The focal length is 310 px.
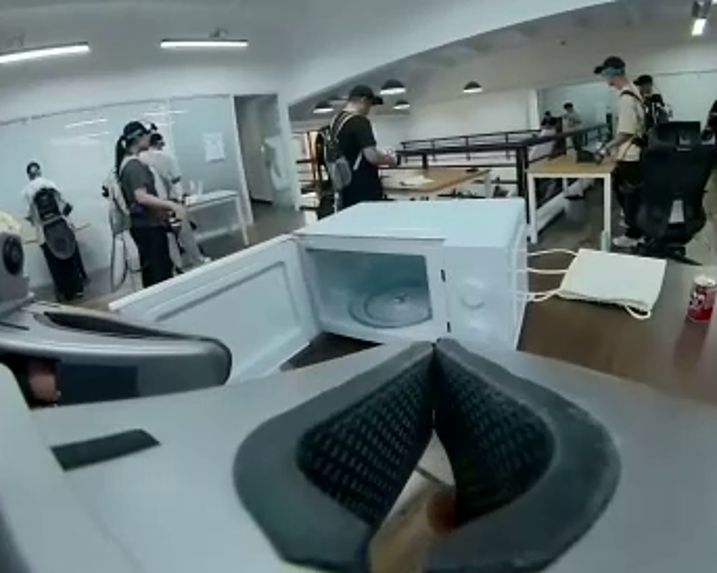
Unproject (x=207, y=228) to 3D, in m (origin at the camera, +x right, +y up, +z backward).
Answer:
(-2.230, 0.740, -4.612)

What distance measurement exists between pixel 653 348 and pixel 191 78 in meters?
5.96

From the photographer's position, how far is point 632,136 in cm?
159.5

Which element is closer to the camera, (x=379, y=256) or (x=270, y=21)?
(x=379, y=256)

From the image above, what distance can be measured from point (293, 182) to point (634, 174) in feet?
16.96

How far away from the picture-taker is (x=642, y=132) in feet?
4.99

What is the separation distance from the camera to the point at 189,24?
370.2cm

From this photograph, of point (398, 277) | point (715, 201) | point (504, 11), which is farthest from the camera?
point (715, 201)

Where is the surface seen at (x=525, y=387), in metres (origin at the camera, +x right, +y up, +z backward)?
(0.042, -0.029, -0.079)

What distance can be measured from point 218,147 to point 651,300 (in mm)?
5797

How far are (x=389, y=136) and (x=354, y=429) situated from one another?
21.325 ft

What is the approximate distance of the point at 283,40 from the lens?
467.9 cm

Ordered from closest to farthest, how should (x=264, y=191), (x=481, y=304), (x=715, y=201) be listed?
(x=481, y=304) < (x=715, y=201) < (x=264, y=191)

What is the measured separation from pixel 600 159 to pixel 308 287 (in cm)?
280.3

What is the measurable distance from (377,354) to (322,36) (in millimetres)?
5196

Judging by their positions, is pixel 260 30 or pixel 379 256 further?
pixel 260 30

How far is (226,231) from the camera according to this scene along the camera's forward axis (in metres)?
4.78

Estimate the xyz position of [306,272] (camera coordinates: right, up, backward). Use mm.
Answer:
(-112, 27, -701)

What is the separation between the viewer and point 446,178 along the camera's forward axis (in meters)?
2.53

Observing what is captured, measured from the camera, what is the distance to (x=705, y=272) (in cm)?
51.9

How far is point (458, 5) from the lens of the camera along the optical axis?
216.4cm

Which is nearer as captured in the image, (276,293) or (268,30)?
(276,293)

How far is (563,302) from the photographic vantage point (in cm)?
65.2
